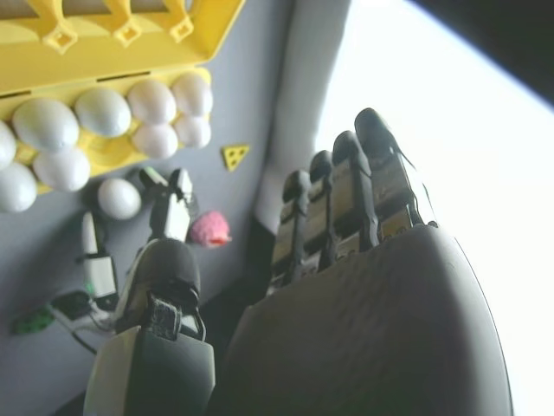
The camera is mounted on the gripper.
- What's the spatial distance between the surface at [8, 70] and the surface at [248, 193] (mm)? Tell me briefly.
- Best guess: 397 mm.
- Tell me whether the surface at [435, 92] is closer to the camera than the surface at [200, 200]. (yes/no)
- yes
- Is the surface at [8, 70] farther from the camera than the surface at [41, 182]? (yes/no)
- no
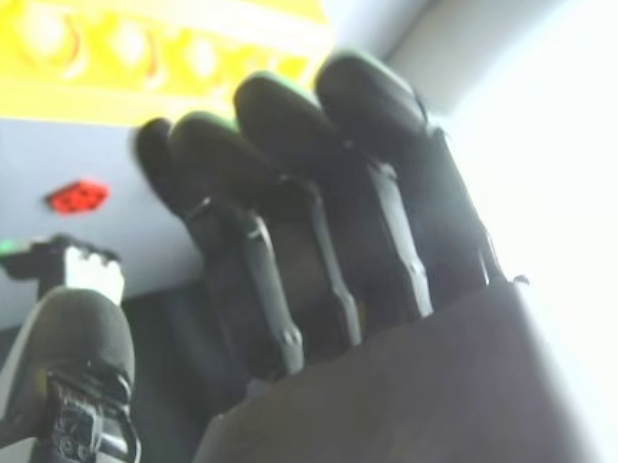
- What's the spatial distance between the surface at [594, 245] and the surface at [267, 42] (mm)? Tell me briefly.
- Best guess: 303 mm.
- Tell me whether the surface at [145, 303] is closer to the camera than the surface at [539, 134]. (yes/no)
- no
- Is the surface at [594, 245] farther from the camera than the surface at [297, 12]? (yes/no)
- yes
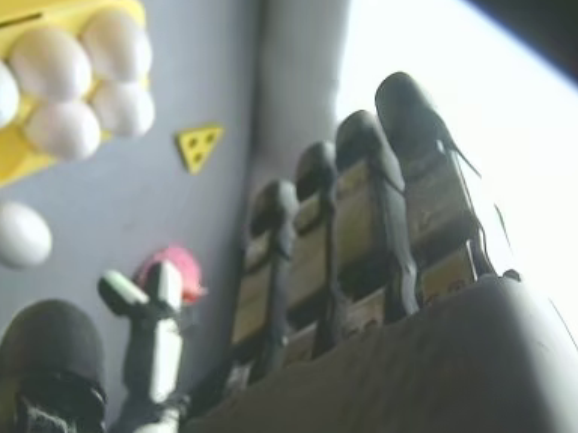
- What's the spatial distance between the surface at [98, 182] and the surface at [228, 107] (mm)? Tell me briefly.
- Best guess: 144 mm.
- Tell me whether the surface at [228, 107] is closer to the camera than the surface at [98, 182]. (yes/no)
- no
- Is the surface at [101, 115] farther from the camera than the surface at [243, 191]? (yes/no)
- no
